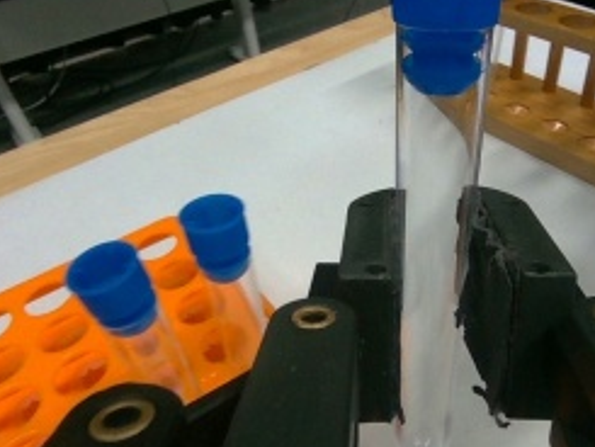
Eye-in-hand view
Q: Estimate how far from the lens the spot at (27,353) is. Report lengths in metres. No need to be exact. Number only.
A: 0.21
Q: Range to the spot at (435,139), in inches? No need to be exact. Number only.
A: 3
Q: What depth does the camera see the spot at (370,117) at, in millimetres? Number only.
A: 388
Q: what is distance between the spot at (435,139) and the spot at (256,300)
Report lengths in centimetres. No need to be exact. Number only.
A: 9
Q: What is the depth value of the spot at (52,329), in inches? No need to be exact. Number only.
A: 9
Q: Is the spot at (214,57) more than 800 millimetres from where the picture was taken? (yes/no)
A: yes
